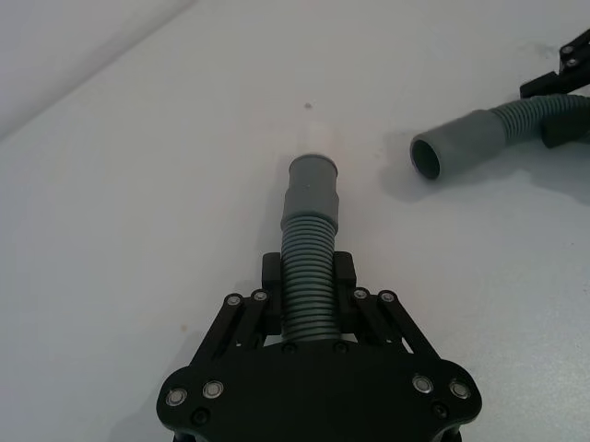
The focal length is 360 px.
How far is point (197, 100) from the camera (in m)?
0.199
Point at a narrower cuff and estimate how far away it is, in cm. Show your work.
Pixel: (313, 189)
Endpoints: (286, 192), (336, 192)
Size in pixels = 336 - 286 = 50 px
Physical size ≈ 2.2 cm
Distance = focal length · physical size / size in pixels = 360 · 2.2 / 50 = 15.8 cm
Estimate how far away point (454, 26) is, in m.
0.293
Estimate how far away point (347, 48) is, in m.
0.250
